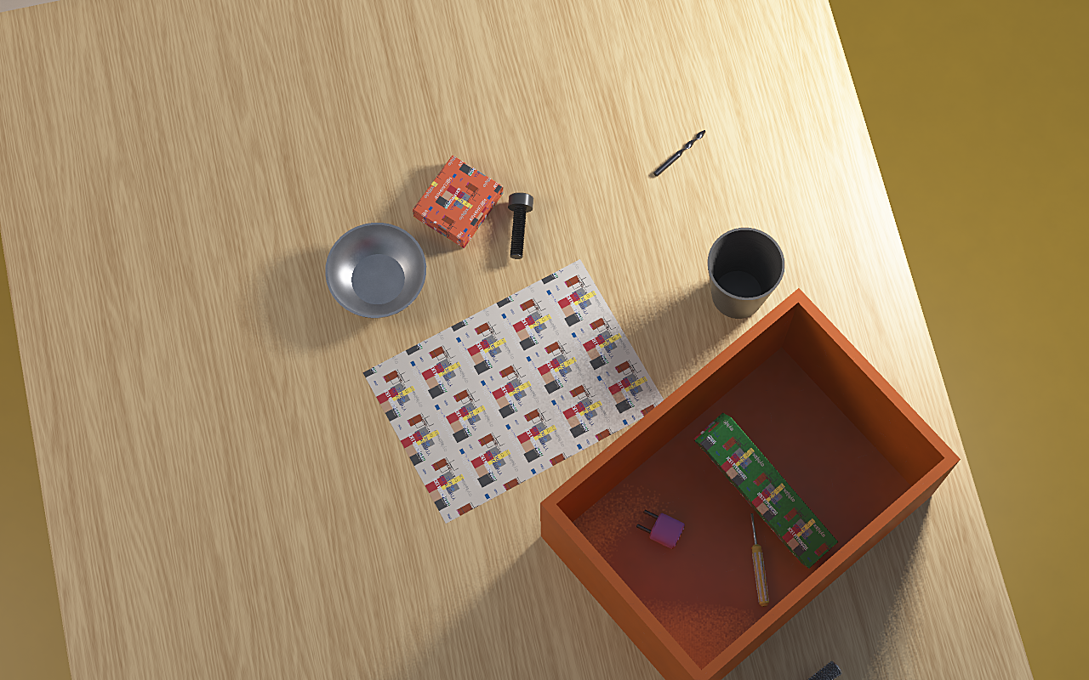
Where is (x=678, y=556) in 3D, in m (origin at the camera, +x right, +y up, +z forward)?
(0.155, -0.250, 2.342)

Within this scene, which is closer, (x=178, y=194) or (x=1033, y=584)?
(x=178, y=194)

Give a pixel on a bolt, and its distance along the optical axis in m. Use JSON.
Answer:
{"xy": [520, 211], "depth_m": 2.451}

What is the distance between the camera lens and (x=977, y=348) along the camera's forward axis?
3393 mm

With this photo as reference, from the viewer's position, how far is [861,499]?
236.2 centimetres

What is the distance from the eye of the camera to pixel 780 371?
2410 millimetres

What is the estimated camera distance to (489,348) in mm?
2422

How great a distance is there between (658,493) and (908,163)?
1.325 m

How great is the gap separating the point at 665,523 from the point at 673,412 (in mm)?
150

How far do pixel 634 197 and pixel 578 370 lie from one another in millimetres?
232

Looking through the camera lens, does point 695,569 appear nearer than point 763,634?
No

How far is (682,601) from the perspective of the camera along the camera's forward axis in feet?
7.631

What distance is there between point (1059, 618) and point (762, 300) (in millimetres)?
1177

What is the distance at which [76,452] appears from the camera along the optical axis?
2383mm

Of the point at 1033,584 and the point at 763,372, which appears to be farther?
the point at 1033,584

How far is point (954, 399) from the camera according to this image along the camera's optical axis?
336.6cm

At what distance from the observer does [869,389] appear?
2.261 m

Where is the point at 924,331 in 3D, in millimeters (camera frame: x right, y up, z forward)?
(456, 10, 2428)
